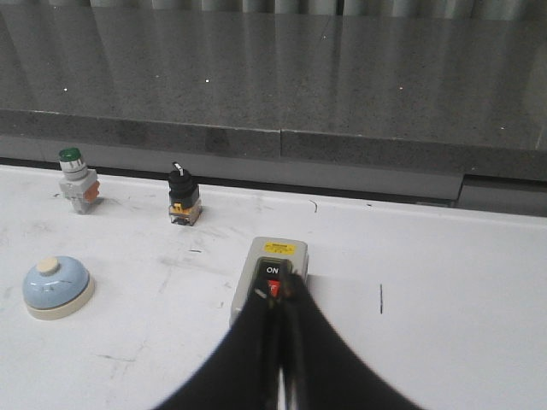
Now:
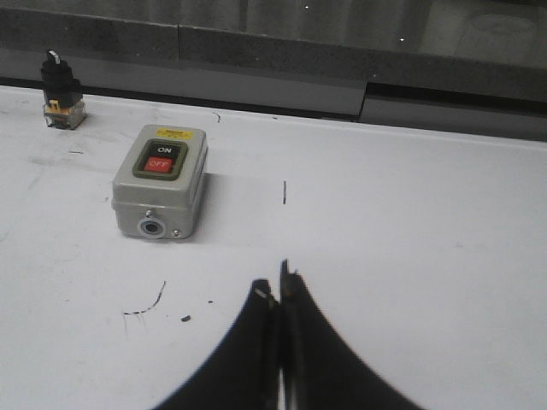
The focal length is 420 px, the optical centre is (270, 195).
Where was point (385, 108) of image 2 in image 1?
[484, 195]
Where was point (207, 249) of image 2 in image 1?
hidden
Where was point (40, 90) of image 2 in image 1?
[164, 183]
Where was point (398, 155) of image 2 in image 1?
[500, 251]
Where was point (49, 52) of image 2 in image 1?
[175, 164]
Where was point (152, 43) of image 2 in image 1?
[258, 145]
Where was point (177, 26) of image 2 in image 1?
[280, 131]
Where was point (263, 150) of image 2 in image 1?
[359, 245]
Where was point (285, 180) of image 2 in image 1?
[381, 283]
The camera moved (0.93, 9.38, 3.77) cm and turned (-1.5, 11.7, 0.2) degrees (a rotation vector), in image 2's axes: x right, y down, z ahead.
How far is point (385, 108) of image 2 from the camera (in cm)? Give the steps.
Same point in image 1: (484, 195)
Lens distortion: small
Without the rotation = (484, 195) rotated by (1.5, -11.7, -0.2) degrees = (385, 184)
Parallax in y = 184 - 108 = 76 px
Pixels from centre = 184 - 195 = -11 px
Depth = (focal length * move down - pixels from centre * move ahead) / parallax = (420 * 9.38 - (-11) * 3.77) / 76 = (3939.6 - (-41.47)) / 76 = 3981.07 / 76 = 52.4 cm
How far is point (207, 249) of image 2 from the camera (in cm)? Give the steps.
Same point in image 1: hidden, so can't triangulate
Estimated depth: about 32.6 cm
